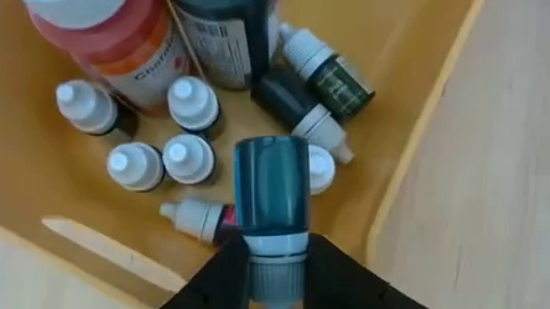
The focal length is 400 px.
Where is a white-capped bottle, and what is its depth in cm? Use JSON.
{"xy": [190, 156], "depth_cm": 13.9}
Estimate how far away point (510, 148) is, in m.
0.172
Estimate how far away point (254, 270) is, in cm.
8.1
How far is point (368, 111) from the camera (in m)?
0.171
